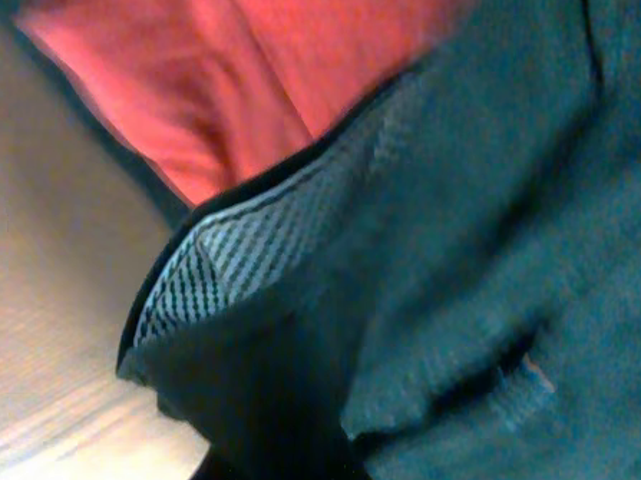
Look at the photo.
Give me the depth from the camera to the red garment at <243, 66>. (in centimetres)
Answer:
18.7 centimetres
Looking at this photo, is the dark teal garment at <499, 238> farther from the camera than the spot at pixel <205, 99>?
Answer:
Yes
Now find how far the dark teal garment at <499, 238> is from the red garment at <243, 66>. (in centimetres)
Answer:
14.3 centimetres
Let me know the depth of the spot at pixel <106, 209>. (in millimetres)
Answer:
209 millimetres
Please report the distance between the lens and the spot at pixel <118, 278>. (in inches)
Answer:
8.5 inches
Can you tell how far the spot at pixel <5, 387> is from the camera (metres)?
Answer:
0.220 metres
